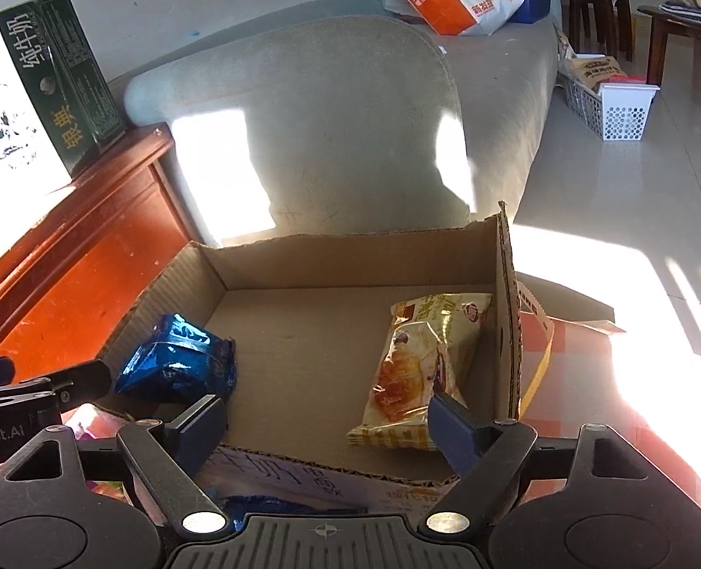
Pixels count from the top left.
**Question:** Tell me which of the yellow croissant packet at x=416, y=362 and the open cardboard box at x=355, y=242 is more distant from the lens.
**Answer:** The open cardboard box.

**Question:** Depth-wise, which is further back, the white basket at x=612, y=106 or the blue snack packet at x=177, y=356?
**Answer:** The white basket.

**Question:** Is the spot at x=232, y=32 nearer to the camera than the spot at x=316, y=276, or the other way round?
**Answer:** The spot at x=316, y=276.

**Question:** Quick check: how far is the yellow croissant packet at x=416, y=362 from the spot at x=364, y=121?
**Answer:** Approximately 6.8 inches.

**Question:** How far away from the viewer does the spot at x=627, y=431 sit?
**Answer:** Approximately 8.7 inches.

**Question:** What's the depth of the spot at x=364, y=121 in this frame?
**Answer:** Approximately 11.3 inches.

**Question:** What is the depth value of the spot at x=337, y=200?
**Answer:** Approximately 13.8 inches.

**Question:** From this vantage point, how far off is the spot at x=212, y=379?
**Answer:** Approximately 11.2 inches.

